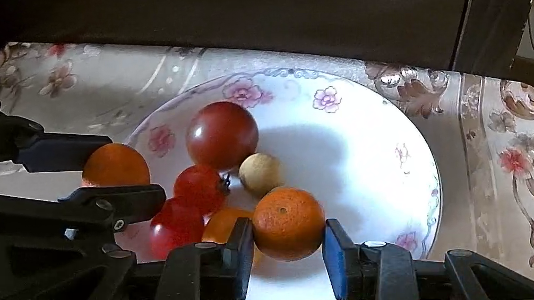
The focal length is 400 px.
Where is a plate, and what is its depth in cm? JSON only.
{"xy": [343, 142], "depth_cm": 24.1}
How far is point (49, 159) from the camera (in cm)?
15.5
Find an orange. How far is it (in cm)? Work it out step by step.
Location: (286, 217)
Edge pixels: (289, 187), (289, 261)
Apparent size = 261 - 187 = 74 px
Physical size ≈ 2.7 cm
Depth = focal length × physical size / apparent size = 400 × 2.7 / 74 = 14.6 cm
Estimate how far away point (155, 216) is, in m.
0.184
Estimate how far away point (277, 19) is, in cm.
28.4
